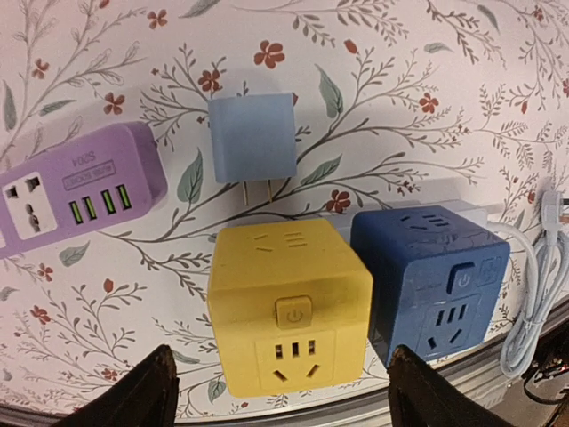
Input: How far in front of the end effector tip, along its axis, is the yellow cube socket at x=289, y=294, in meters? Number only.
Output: 0.016
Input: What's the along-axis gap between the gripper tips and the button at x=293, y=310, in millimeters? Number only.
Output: 14
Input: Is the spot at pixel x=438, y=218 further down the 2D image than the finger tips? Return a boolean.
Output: False
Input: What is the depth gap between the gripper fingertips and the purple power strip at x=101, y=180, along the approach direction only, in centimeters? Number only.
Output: 6.4
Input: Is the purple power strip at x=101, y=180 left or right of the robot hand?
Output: left
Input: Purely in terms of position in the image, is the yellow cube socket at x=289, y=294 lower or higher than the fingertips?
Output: Higher
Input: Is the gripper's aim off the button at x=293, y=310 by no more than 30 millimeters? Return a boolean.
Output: True
